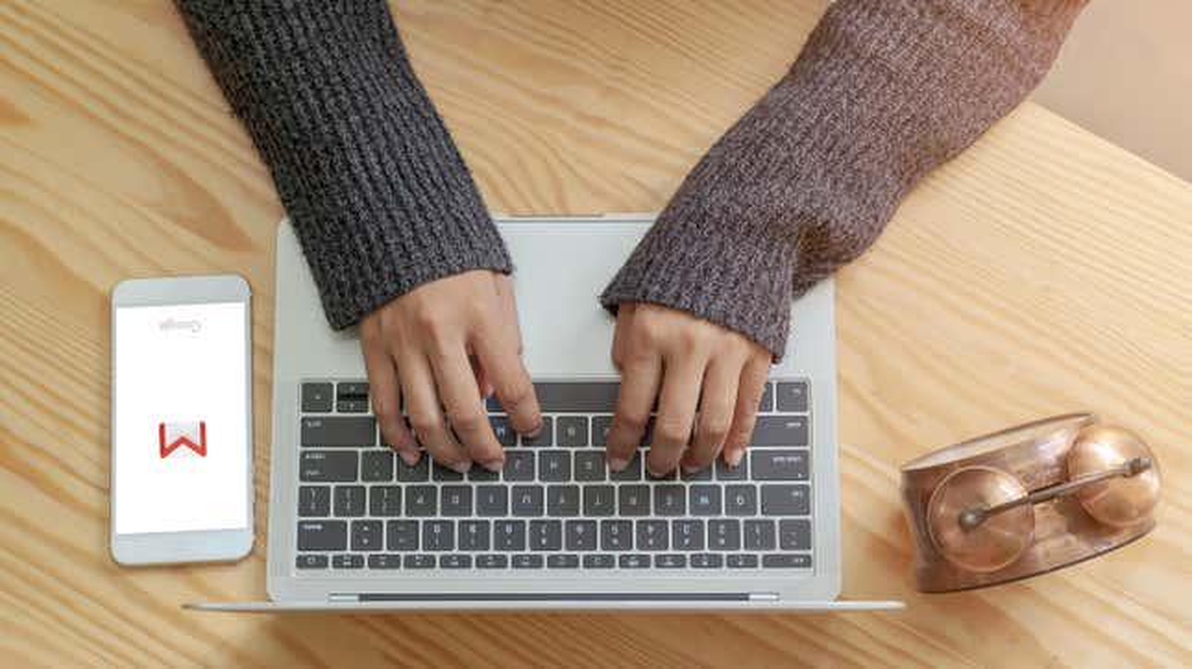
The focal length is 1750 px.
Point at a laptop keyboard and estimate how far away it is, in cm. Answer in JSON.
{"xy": [551, 494], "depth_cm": 92.7}
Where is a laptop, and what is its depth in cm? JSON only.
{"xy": [547, 475], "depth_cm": 92.9}
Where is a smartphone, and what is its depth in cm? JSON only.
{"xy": [182, 420], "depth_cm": 95.2}
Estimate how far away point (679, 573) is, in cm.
92.0
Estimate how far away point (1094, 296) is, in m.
0.953
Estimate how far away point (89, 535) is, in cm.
94.5
